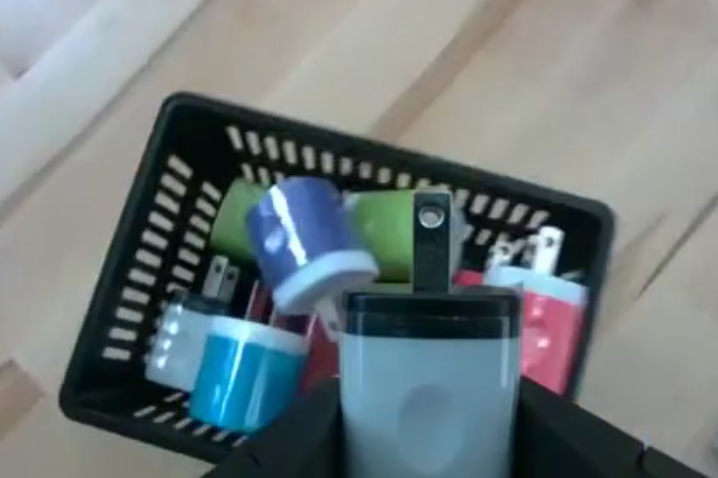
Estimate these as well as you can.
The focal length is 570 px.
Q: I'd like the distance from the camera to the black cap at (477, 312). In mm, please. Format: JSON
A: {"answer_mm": 85}
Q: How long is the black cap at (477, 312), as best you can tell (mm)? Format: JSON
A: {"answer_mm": 27}
